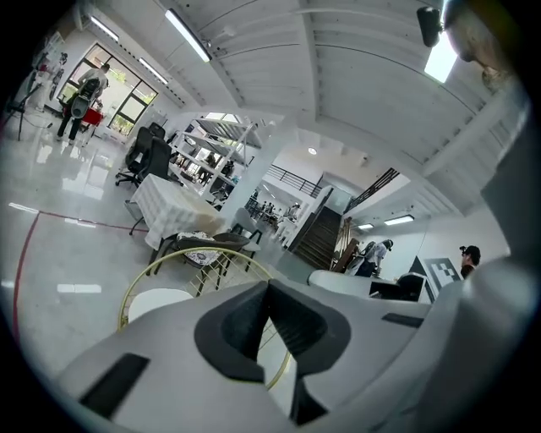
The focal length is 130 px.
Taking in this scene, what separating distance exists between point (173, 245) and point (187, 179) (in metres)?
1.41

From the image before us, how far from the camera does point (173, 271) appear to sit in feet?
2.82

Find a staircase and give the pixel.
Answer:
[319, 238]

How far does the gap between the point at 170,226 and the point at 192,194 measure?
504 millimetres

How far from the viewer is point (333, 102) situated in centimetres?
131.9

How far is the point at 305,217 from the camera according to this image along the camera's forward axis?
3.23 metres

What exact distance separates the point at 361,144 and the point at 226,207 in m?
2.16

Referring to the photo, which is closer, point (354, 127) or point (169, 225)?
point (169, 225)

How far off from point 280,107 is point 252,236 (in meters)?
2.30

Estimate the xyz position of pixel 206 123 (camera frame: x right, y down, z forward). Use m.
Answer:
(-1.229, -1.792, 2.006)

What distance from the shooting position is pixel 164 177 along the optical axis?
1.06m

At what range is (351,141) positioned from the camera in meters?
1.50

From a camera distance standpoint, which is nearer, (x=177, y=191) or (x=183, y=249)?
(x=183, y=249)

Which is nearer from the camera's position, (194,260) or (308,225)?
(194,260)

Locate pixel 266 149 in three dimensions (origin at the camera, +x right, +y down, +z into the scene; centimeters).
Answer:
(-5.1, -99.9, 179.9)

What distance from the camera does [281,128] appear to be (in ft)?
5.88

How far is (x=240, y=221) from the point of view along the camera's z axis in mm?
1506

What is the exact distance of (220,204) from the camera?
180.8 centimetres
